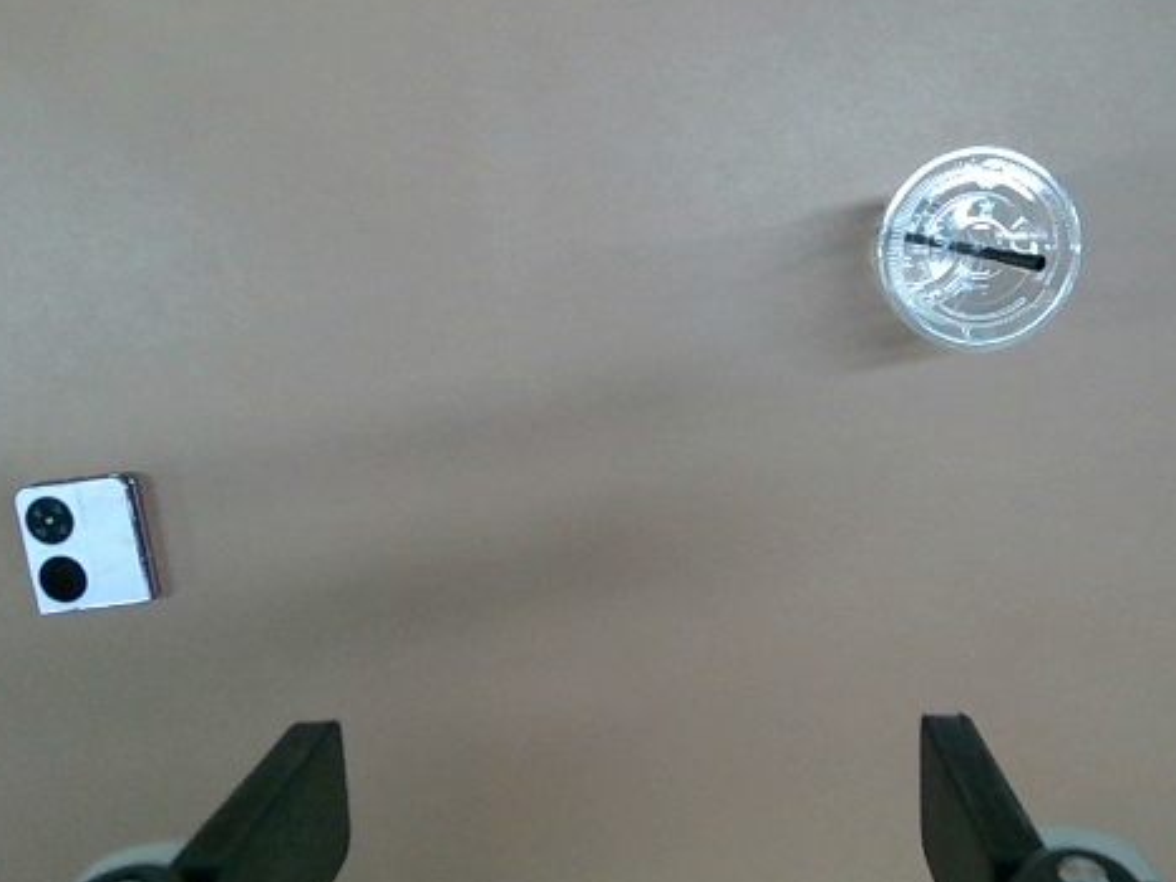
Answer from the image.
Would you mind estimating how wide the phone at 84,538 is?

roughly 8.1 cm

depth from camera for the phone at 84,538

roughly 63.3 cm

